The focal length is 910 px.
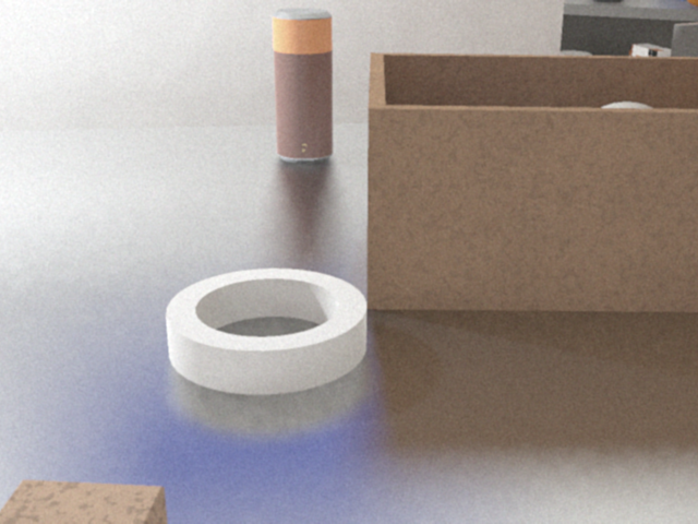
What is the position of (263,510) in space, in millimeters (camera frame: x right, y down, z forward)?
(-34, 98, 363)

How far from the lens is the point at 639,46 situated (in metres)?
1.587

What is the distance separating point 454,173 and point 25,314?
260 millimetres

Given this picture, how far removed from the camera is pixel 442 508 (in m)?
0.363

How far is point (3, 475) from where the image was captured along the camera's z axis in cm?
38.7

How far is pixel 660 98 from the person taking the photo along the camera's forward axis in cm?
68.0

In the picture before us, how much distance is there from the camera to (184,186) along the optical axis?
77.5 centimetres

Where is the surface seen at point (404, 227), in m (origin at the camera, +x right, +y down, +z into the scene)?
(0.032, -0.020, 0.522)

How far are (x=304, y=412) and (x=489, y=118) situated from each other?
0.624 ft

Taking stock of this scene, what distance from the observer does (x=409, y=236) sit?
1.719ft

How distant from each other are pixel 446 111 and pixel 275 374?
0.171 metres

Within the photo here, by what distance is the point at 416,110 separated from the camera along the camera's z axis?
0.497 m

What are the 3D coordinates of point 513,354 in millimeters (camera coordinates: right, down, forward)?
(88, 50, 487)

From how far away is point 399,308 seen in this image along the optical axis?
0.541m

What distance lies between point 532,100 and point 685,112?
0.200 metres

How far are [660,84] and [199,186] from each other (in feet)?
1.248

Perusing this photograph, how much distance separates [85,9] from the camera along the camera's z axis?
1.088 metres
